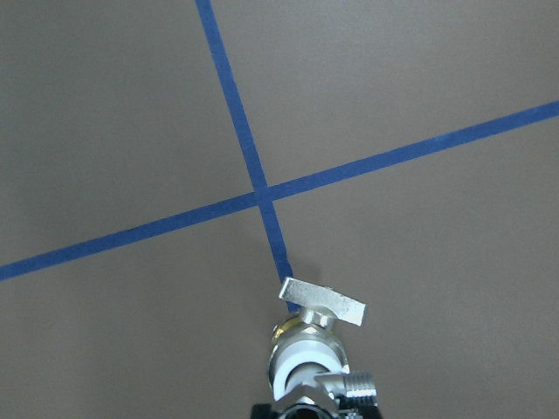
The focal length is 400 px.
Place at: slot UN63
Q: Which of these is closer to the viewer: the silver lever handle seen at <323, 302> or point <210, 133>?
A: The silver lever handle seen at <323, 302>
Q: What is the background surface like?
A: Plain grey with crossing blue lines
Q: Camera-to-point <152, 310> range?
A: 28.2 cm
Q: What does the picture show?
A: A metal valve-like fitting with a flat silver lever stands at the bottom of the view, in front of a grey surface crossed by blue lines.
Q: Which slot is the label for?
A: UN63
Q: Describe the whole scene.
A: A plain grey surface is divided by two blue lines that cross near the middle. At the bottom is a metal fitting with a flat silver lever, a white round part and a ribbed metal piece. Part of a dark object shows at the bottom edge.
